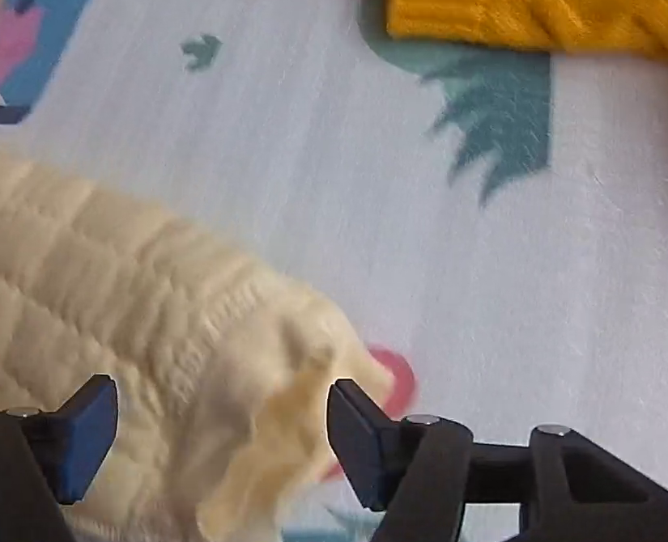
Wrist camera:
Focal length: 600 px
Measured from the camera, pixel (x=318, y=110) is 25.4 centimetres away.
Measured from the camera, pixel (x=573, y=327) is 19.8 centimetres away.
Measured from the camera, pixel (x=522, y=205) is 21.9 centimetres away.
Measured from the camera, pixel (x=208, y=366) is 14.1 centimetres away.
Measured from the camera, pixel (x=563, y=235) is 21.1 centimetres away.
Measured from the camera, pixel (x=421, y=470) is 8.4 centimetres away.
